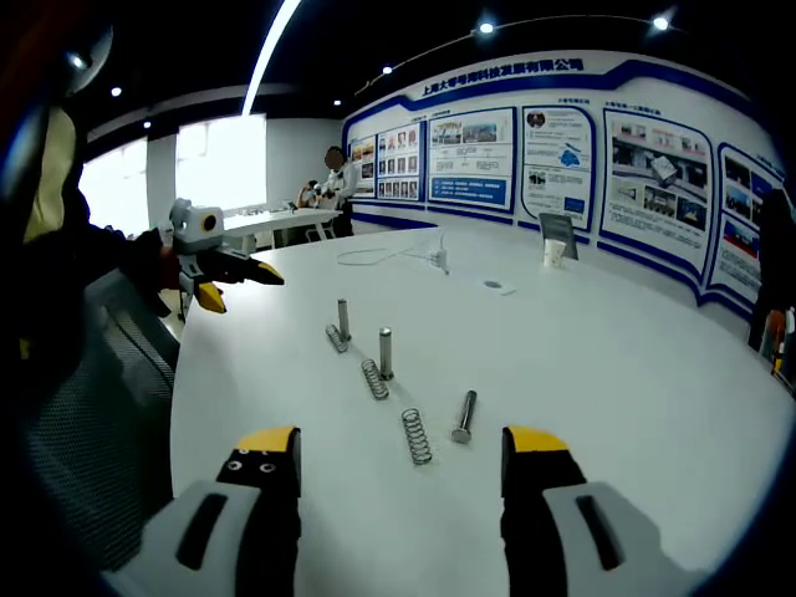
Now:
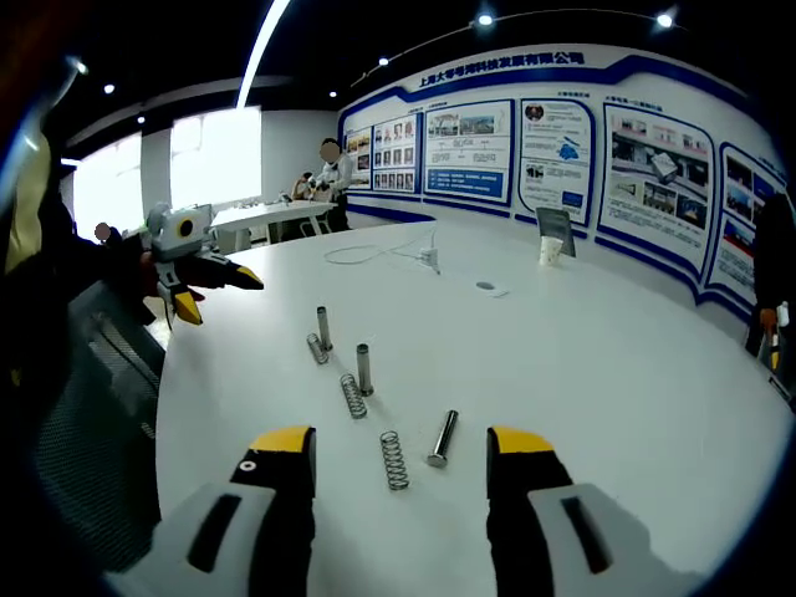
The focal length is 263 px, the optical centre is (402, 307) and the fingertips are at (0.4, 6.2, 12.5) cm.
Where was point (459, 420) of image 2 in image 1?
[478, 399]
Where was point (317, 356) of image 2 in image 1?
[337, 345]
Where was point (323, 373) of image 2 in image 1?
[343, 361]
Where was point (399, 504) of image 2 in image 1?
[421, 478]
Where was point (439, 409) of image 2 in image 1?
[458, 391]
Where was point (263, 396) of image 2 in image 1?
[283, 382]
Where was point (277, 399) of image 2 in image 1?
[298, 385]
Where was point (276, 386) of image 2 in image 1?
[296, 373]
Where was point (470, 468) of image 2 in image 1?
[491, 443]
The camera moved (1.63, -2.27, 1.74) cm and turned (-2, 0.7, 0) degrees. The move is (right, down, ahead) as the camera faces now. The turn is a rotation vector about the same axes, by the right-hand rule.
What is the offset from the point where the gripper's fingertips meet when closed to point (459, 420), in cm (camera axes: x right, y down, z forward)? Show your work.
Same point in image 1: (478, 399)
Lens distortion: too large to triangulate
Depth: about 22.9 cm
Right of the camera: about 5.4 cm
Down from the camera: about 10.7 cm
Offset = (right, down, depth) - fingertips = (5.4, 10.7, 22.9) - (0.4, 6.2, 12.5) = (5.0, 4.5, 10.4) cm
If I closed now, would that point be between the fingertips? no
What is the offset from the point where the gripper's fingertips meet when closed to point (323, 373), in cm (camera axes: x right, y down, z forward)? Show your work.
Same point in image 1: (343, 361)
Lens distortion: too large to triangulate
Depth: about 28.2 cm
Right of the camera: about -8.9 cm
Down from the camera: about 7.5 cm
Offset = (right, down, depth) - fingertips = (-8.9, 7.5, 28.2) - (0.4, 6.2, 12.5) = (-9.3, 1.3, 15.7) cm
If I closed now, would that point be between the fingertips? no
